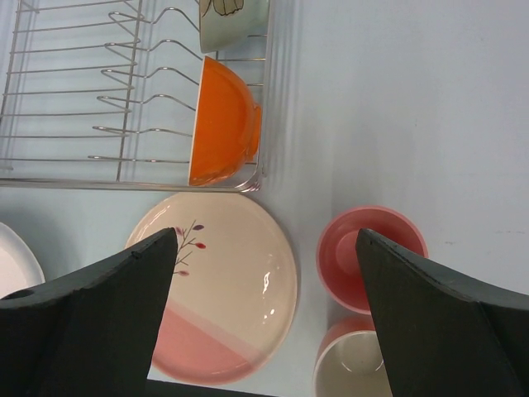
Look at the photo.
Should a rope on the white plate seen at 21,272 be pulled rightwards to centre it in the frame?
yes
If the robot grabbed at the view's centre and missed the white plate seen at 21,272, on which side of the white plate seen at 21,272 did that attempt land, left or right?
right
